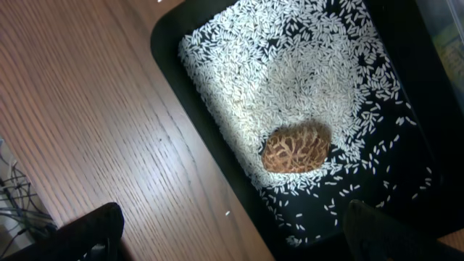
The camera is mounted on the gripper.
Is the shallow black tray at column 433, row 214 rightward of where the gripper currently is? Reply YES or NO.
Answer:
YES
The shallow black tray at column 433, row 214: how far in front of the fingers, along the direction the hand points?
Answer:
Around 9.5 centimetres to go.
